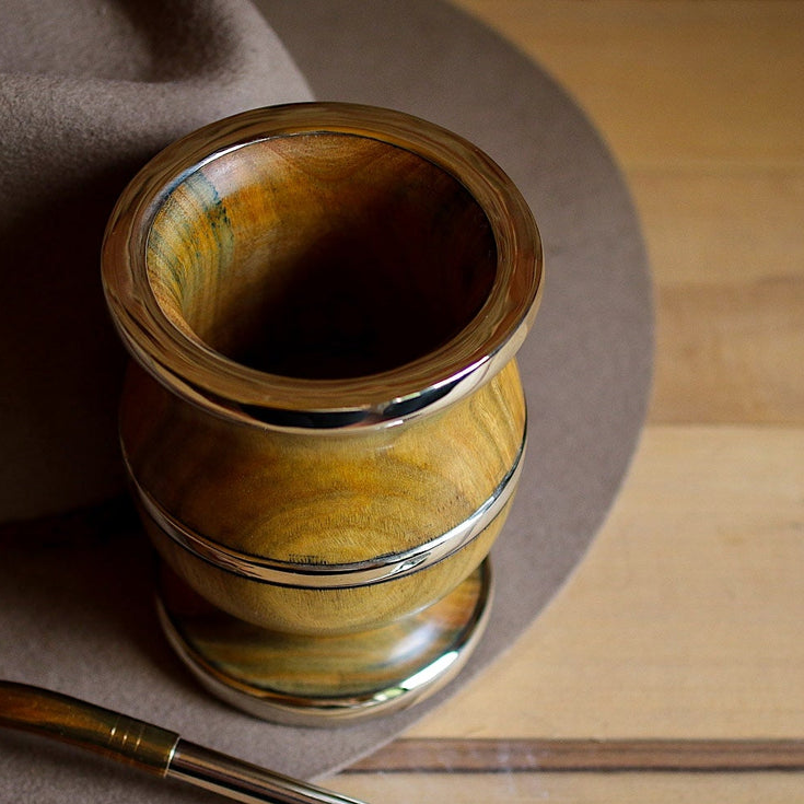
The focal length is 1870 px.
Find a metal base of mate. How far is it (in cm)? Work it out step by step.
Location: (324, 659)
Endpoints: (182, 659), (473, 649)
Apparent span = √((473 − 182)² + (659 − 649)²) = 291 px
Real span ≈ 5.8 cm
Distance from the camera = focal length × real span / apparent span = 1870 × 5.8 / 291 = 37.3 cm
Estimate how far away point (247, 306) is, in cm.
36.9
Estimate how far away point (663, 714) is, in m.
0.384
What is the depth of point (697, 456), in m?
0.433
